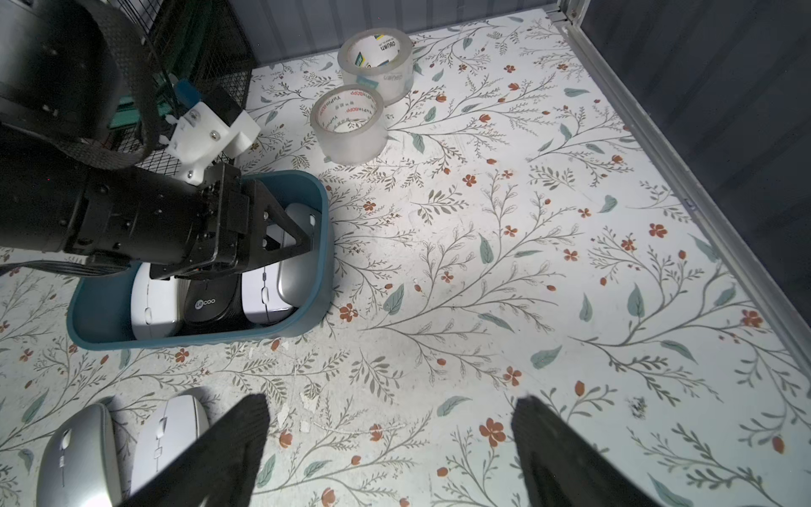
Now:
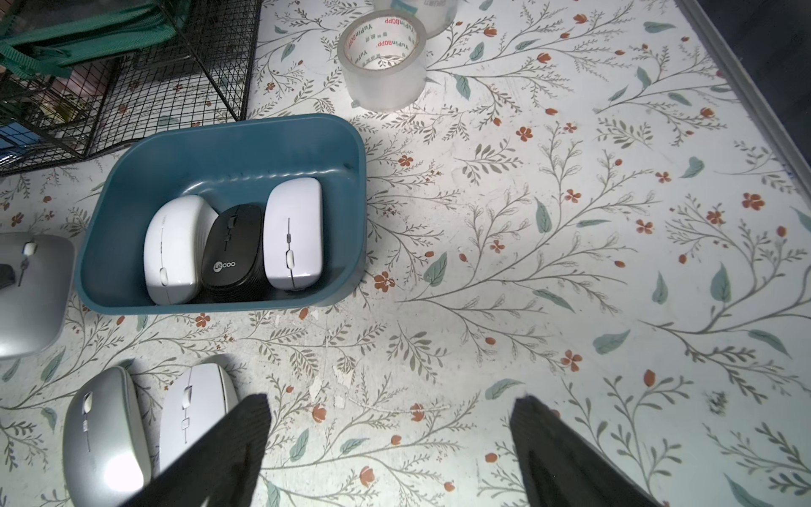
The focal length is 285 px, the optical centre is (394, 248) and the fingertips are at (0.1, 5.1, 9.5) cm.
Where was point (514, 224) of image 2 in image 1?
[461, 257]
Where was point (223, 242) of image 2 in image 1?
[204, 282]
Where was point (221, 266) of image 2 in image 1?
[202, 303]
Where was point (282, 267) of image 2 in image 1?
[258, 303]
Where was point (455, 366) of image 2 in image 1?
[410, 386]
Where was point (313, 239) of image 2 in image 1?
[286, 277]
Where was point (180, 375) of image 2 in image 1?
[156, 409]
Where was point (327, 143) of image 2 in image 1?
[298, 194]
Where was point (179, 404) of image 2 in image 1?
[153, 434]
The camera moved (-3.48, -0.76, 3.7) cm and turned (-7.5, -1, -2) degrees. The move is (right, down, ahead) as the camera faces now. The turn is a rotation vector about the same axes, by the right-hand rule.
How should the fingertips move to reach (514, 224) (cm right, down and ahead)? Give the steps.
Same point in image 1: (461, 257)
Lens distortion: small
Without the rotation = (461, 257) rotated by (7.5, 1, 2) degrees = (467, 222)
Shift in x = 467 - 514 = -47 px
Pixels from centre = 467 - 394 = 73 px
Depth = (focal length * move right - pixels from centre * move ahead) / shift = (285 * (-3.48) - 73 * 3.7) / (-47) = (-991.8 - 270.1) / (-47) = -1261.9 / (-47) = 26.8 cm
Right of the camera: about 11.3 cm
Down from the camera: about -2.1 cm
Offset = (right, down, depth) - fingertips = (11.3, -2.1, 26.8) - (0.1, 5.1, 9.5) = (11.2, -7.2, 17.3) cm
Would the fingertips close on that exact spot? no
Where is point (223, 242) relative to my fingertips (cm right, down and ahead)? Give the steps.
Same point in image 1: (204, 282)
Lens distortion: small, but non-square pixels can throw off triangulation
Depth: about 26.5 cm
Right of the camera = (x - centre x) * depth / focal length = (223 - 394) * 26.5 / 285 = -15.9 cm
Down from the camera = (y - centre y) * depth / focal length = (242 - 248) * 26.5 / 285 = -0.6 cm
Offset = (right, down, depth) - fingertips = (-15.9, -0.6, 26.5) - (0.1, 5.1, 9.5) = (-16.0, -5.7, 17.0) cm
Would the fingertips close on that exact spot? no
